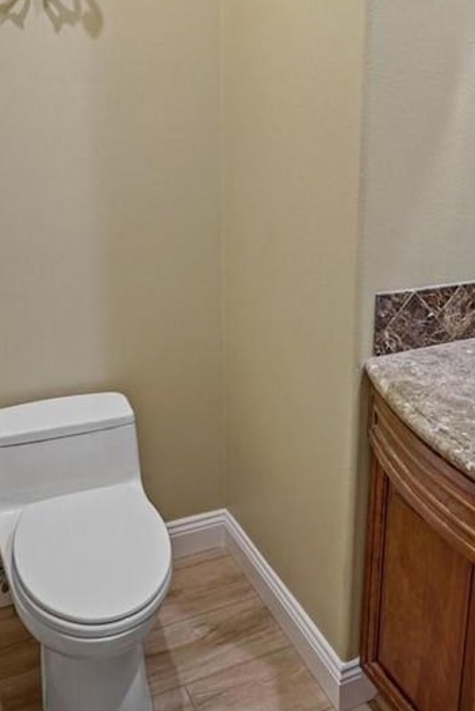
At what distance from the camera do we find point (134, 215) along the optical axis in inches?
82.8

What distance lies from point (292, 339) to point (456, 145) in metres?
0.65

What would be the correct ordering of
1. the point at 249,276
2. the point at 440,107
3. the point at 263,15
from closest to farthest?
the point at 440,107 < the point at 263,15 < the point at 249,276

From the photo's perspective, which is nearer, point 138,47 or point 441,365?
point 441,365

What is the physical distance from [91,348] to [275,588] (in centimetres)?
90

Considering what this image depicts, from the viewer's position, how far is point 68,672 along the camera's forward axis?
176 centimetres

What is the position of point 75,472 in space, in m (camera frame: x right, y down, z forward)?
(-0.44, 0.31, 2.04)

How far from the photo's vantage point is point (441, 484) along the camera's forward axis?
1.35 metres

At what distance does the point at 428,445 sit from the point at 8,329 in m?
1.25

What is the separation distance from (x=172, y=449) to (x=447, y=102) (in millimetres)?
1416

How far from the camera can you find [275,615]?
2203 mm

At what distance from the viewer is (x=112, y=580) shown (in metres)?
1.67

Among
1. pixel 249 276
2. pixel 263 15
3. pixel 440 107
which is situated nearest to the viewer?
pixel 440 107

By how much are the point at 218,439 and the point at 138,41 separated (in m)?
1.30

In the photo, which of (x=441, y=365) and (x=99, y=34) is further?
(x=99, y=34)

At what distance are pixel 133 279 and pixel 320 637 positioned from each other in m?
1.12

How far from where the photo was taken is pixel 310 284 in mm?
1739

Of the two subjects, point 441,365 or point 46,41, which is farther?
point 46,41

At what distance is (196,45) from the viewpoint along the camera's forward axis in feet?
6.62

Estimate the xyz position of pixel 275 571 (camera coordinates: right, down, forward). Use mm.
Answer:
(118, 629, 2198)

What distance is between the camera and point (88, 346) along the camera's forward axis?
2170 mm

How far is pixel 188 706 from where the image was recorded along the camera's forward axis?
1.94 meters

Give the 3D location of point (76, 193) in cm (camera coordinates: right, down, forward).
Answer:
(-46, -46, 201)
